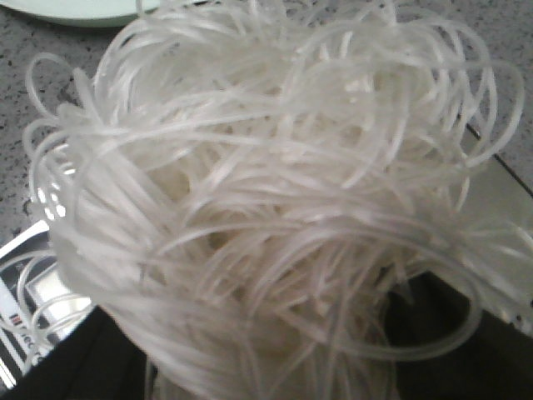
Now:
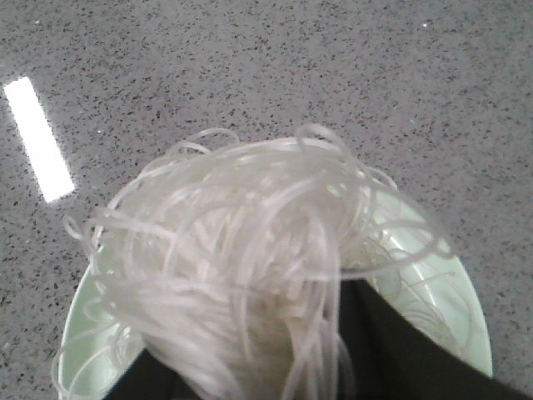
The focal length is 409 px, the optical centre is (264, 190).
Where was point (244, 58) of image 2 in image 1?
out of view
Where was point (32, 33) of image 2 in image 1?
out of view
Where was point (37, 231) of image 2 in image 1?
out of view
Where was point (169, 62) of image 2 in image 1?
out of view
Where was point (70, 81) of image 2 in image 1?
out of view
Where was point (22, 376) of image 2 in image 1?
out of view
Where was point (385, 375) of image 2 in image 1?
on the gripper
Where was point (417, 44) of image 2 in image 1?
out of view
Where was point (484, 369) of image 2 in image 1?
out of view
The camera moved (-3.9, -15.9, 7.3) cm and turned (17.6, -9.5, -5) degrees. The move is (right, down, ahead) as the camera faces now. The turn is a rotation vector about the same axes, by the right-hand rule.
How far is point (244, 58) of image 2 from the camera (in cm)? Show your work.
Same point in image 1: out of view, so can't triangulate
Depth by eye ~ 29.7 cm
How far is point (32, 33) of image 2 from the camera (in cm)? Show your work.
Same point in image 1: out of view, so can't triangulate
Depth by eye ~ 32.5 cm
